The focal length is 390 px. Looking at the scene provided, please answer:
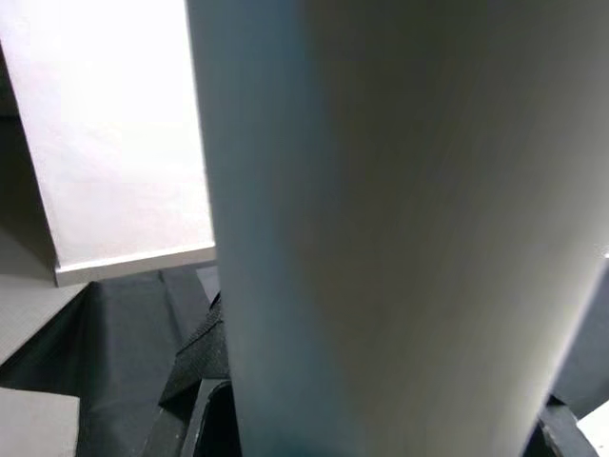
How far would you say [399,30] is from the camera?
3.8 centimetres

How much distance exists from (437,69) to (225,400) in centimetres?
5.9

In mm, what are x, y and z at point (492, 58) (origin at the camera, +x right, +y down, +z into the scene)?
(19, -17, 40)

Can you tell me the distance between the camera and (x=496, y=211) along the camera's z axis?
45 mm

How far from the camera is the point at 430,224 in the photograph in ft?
0.15

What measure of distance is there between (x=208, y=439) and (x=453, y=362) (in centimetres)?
3.9

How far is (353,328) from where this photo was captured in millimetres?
52

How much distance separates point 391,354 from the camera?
5.3 centimetres

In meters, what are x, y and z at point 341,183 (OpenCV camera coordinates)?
(0.004, -0.005, 0.045)

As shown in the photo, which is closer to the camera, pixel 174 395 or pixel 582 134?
pixel 582 134

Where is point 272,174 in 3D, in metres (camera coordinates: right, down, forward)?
(-0.004, -0.006, 0.047)

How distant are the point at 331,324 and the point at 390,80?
31 millimetres

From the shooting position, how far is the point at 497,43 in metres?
0.04

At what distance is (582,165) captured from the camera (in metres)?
0.04

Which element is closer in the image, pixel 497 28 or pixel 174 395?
pixel 497 28

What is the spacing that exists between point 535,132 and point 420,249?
18mm

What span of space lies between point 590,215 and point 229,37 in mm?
49

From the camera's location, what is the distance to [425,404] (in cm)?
5.6

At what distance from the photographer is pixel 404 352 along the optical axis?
0.171 ft
